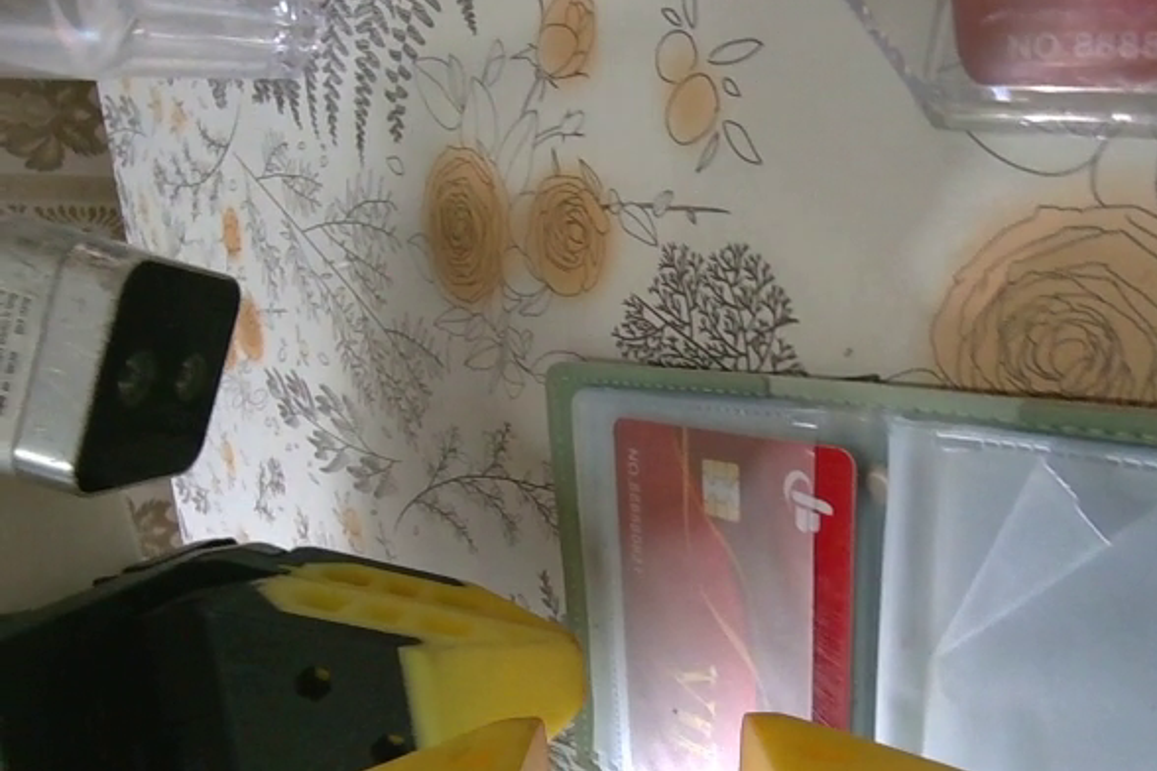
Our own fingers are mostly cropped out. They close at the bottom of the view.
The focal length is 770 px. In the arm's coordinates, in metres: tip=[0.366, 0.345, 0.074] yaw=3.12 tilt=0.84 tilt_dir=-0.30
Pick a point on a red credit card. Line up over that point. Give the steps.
Red credit card: pixel (736, 524)
Spot straight below the gripper: (861, 624)
Error right in the image ~ -0.025 m
Error up in the image ~ 0.011 m
Image right, in the arm's axes = (cos(yaw), sin(yaw)) = (cos(3.12), sin(3.12)) = (-1.000, 0.022)
Image up, in the arm's axes = (-sin(yaw), cos(yaw)) = (-0.022, -1.000)
Move = error right * image right + error up * image up = -0.025 * (-1.000, 0.022) + 0.011 * (-0.022, -1.000) = (0.025, -0.012) m
Goal = tip + move = (0.366, 0.345) + (0.025, -0.012) = (0.391, 0.333) m
Distance to move = sqrt(0.025**2 + (-0.012)**2) = 0.028 m
Lined up to begin with (within 0.02 m)? 0.028 >= 0.02, so no
